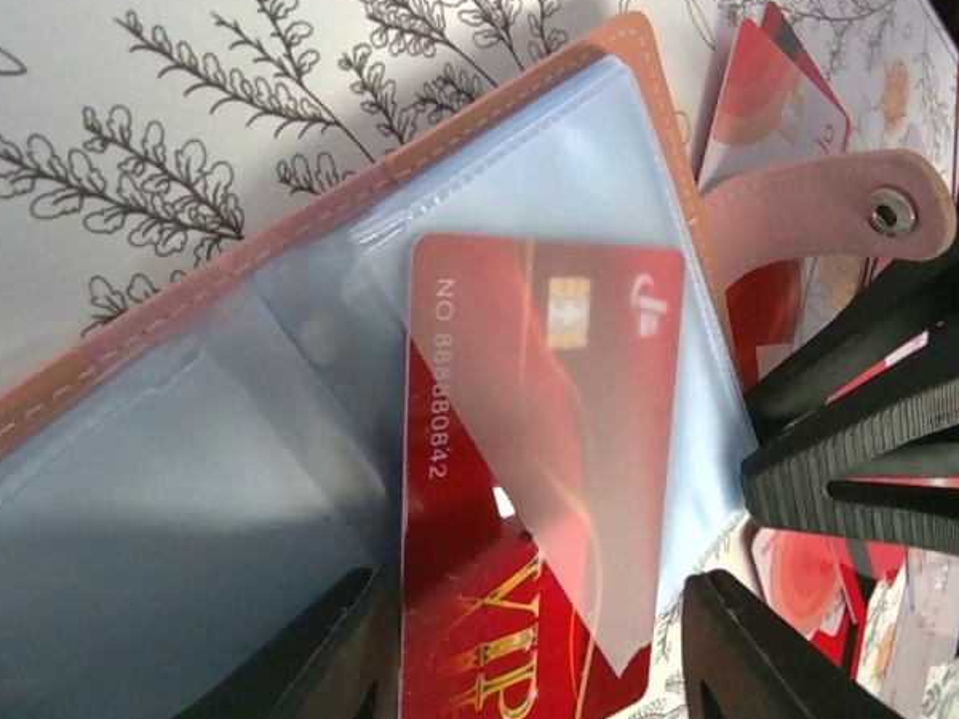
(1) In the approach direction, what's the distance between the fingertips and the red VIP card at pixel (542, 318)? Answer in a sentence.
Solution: The approach depth from the fingertips to the red VIP card at pixel (542, 318) is about 0.025 m.
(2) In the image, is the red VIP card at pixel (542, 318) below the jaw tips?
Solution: No.
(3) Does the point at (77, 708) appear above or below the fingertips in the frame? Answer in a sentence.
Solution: The point at (77, 708) appears below the fingertips in the frame.
